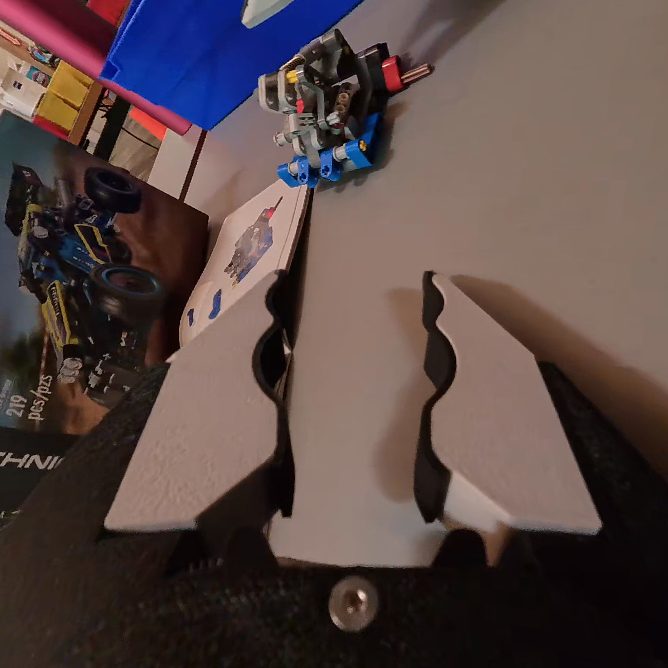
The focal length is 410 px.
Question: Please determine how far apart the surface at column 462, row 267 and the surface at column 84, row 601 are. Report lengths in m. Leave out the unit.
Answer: 0.139

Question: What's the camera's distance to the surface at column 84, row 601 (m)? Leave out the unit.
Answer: 0.057

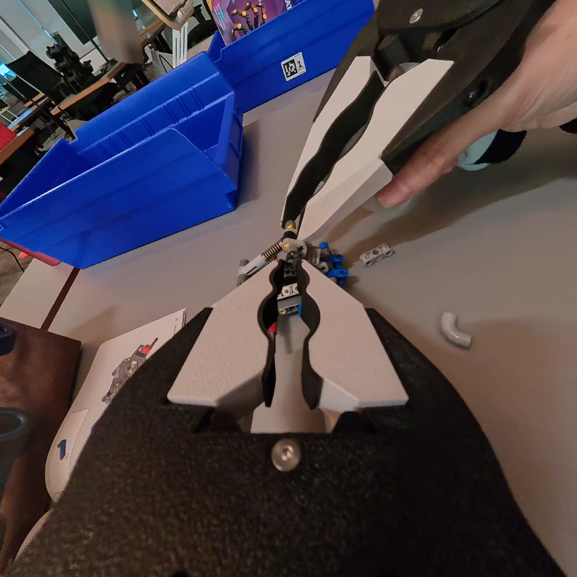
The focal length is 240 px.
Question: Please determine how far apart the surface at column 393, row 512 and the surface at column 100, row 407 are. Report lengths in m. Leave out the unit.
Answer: 0.236

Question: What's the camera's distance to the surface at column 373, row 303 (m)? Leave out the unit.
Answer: 0.169

